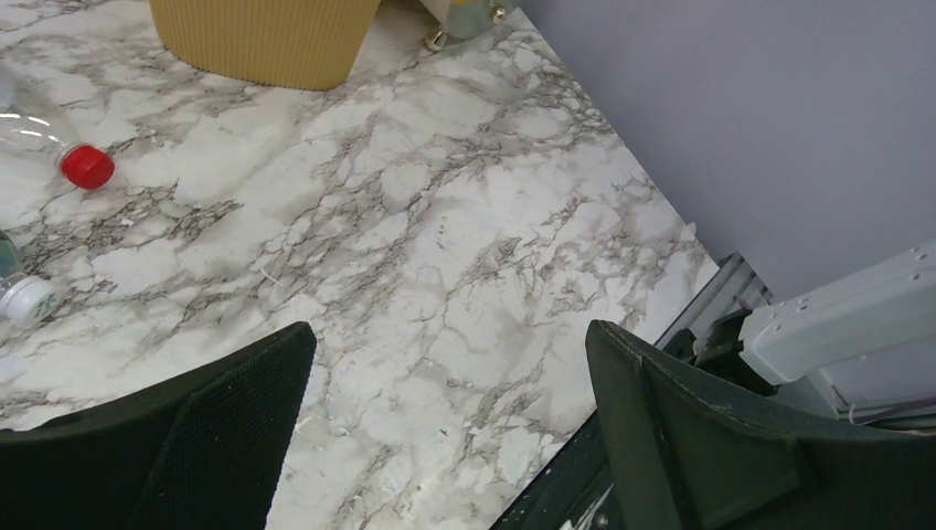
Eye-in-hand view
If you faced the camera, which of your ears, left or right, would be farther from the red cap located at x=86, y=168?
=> left
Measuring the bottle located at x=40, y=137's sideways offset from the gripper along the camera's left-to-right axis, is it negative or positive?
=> negative
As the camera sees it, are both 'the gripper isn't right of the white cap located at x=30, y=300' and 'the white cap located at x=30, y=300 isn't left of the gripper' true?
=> no
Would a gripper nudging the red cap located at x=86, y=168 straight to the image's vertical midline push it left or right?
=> right
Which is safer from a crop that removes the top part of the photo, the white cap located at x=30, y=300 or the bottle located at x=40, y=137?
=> the white cap
